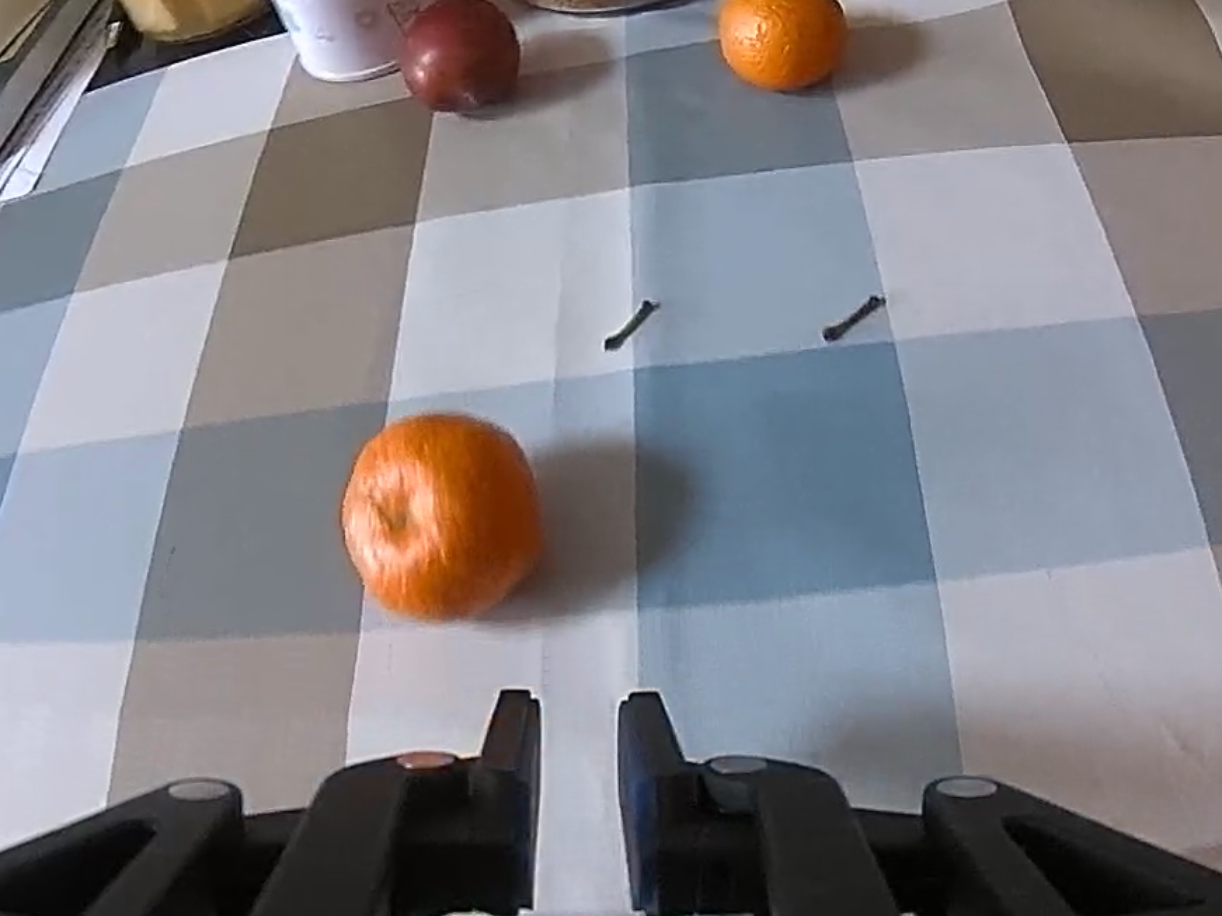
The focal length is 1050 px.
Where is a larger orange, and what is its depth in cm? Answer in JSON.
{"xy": [438, 505], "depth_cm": 20.6}
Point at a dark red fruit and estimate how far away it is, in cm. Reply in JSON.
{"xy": [462, 49], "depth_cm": 29.9}
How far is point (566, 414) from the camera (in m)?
0.25
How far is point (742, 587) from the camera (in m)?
0.22
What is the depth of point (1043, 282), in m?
0.24
